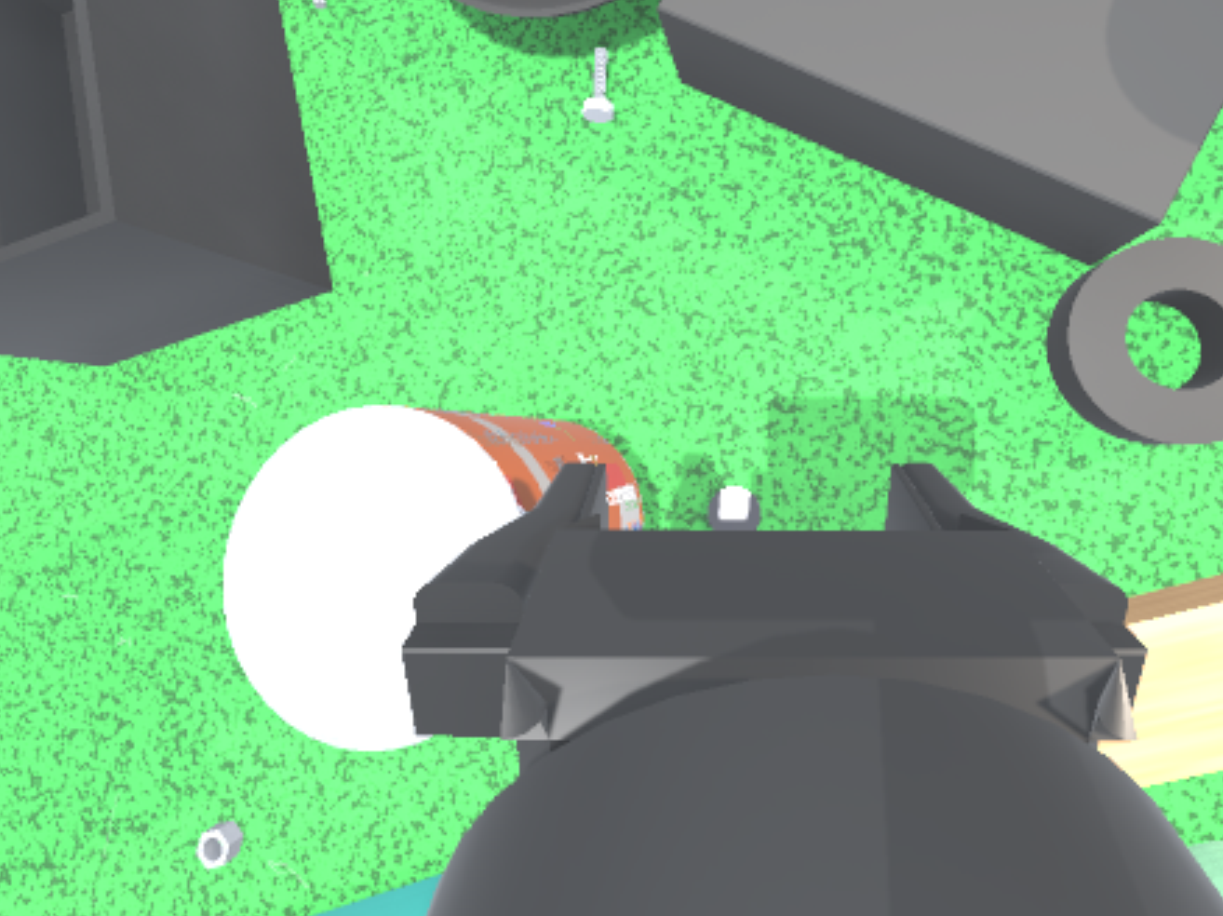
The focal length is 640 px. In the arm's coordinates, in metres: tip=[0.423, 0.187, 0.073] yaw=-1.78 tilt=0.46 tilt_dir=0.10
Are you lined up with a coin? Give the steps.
Coin: pixel (732, 509)
Spot straight below the gripper: (768, 481)
Error right in the image ≈ -0.013 m
Error up in the image ≈ -0.010 m
Image right, in the arm's axes = (cos(yaw), sin(yaw)) = (cos(-1.78), sin(-1.78)) = (-0.208, -0.978)
Image up, in the arm's axes = (-sin(yaw), cos(yaw)) = (0.978, -0.208)
Move = error right × image right + error up × image up = -0.013 × (-0.208, -0.978) + (-0.010) × (0.978, -0.208) = (-0.007, 0.015) m
New position = tip + move = (0.423, 0.187) + (-0.007, 0.015) = (0.416, 0.202) m
Length of the move = √((-0.007)² + 0.015²) = 0.017 m
Lined up (within 0.02 m)? 0.017 < 0.02, so yes
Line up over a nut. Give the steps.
Nut: pixel (219, 844)
Spot straight below the gripper: (768, 481)
Error right in the image ≈ -0.215 m
Error up in the image ≈ -0.141 m
Image right, in the arm's axes = (cos(yaw), sin(yaw)) = (cos(-1.78), sin(-1.78)) = (-0.208, -0.978)
Image up, in the arm's axes = (-sin(yaw), cos(yaw)) = (0.978, -0.208)
Move = error right × image right + error up × image up = -0.215 × (-0.208, -0.978) + (-0.141) × (0.978, -0.208) = (-0.093, 0.240) m
New position = tip + move = (0.423, 0.187) + (-0.093, 0.240) = (0.330, 0.427) m
Length of the move = √((-0.093)² + 0.240²) = 0.257 m
Lined up before moving (within 0.02 m)? 0.257 ≥ 0.02, so no
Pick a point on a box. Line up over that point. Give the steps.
Box: pixel (970, 20)
Spot straight below the gripper: (768, 481)
Error right in the image ≈ 0.065 m
Error up in the image ≈ 0.142 m
Image right, in the arm's axes = (cos(yaw), sin(yaw)) = (cos(-1.78), sin(-1.78)) = (-0.208, -0.978)
Image up, in the arm's axes = (-sin(yaw), cos(yaw)) = (0.978, -0.208)
Move = error right × image right + error up × image up = 0.065 × (-0.208, -0.978) + 0.142 × (0.978, -0.208) = (0.125, -0.093) m
New position = tip + move = (0.423, 0.187) + (0.125, -0.093) = (0.548, 0.094) m
Length of the move = √(0.125² + (-0.093)²) = 0.156 m
Lined up before moving (within 0.02 m)? 0.156 ≥ 0.02, so no
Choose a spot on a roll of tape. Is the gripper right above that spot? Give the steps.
Roll of tape: pixel (1221, 319)
Spot straight below the gripper: (768, 481)
Error right in the image ≈ 0.145 m
Error up in the image ≈ 0.052 m
Image right, in the arm's axes = (cos(yaw), sin(yaw)) = (cos(-1.78), sin(-1.78)) = (-0.208, -0.978)
Image up, in the arm's axes = (-sin(yaw), cos(yaw)) = (0.978, -0.208)
Move = error right × image right + error up × image up = 0.145 × (-0.208, -0.978) + 0.052 × (0.978, -0.208) = (0.021, -0.153) m
New position = tip + move = (0.423, 0.187) + (0.021, -0.153) = (0.444, 0.034) m
Length of the move = √(0.021² + (-0.153)²) = 0.154 m
Lined up (within 0.02 m)? 0.154 ≥ 0.02, so no
